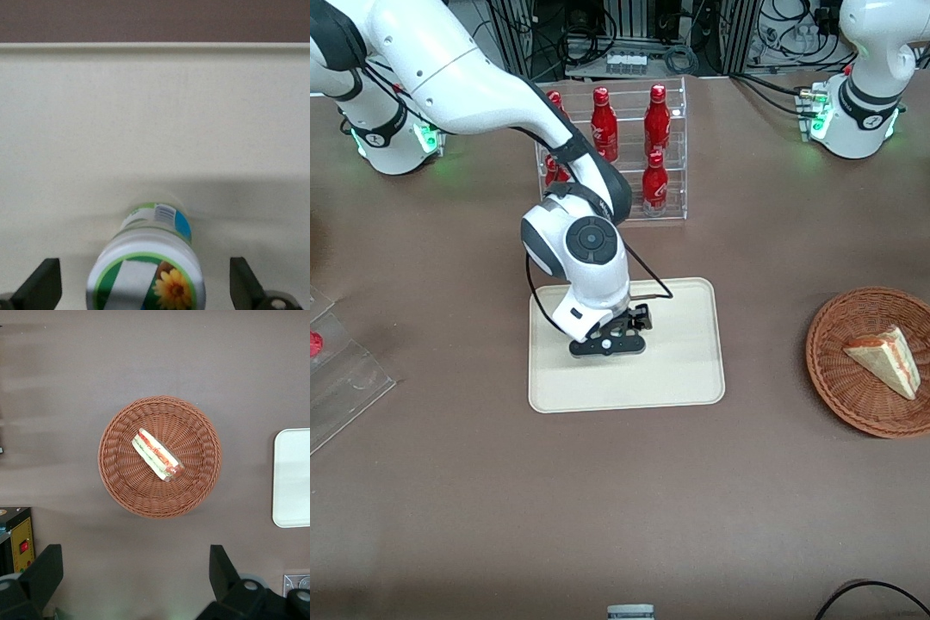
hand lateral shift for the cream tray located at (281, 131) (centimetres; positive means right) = 9.1
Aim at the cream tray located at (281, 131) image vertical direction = up
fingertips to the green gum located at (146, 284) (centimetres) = 3.0
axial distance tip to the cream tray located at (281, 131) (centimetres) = 5.6
